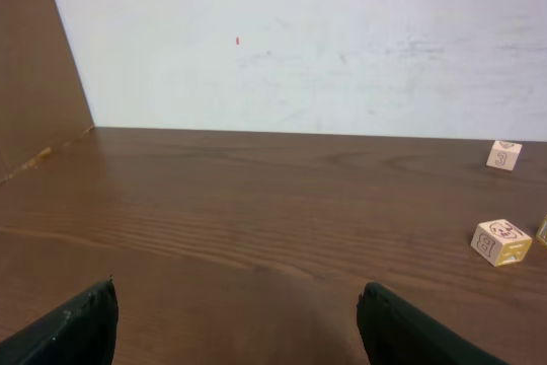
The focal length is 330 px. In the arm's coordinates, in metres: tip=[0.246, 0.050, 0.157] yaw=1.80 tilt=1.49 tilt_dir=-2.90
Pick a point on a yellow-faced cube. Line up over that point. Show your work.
Yellow-faced cube: pixel (500, 242)
Spot straight below the gripper: below the picture
Gap right in the picture ≈ 0.231 m
Gap up in the picture ≈ 0.166 m
Picture right, in the arm's axes = (cos(yaw), sin(yaw)) = (cos(1.80), sin(1.80)) = (-0.227, 0.974)
Picture up, in the arm's axes = (-sin(yaw), cos(yaw)) = (-0.974, -0.227)
Move = gap right * picture right + gap up * picture up = 0.231 * (-0.227, 0.974) + 0.166 * (-0.974, -0.227) = (-0.214, 0.187) m
Target = tip + move = (0.246, 0.050) + (-0.214, 0.187) = (0.032, 0.237) m
Length of the move = sqrt((-0.214)^2 + 0.187^2) = 0.284 m
Lined up to begin with (within 0.02 m)? 0.284 >= 0.02, so no
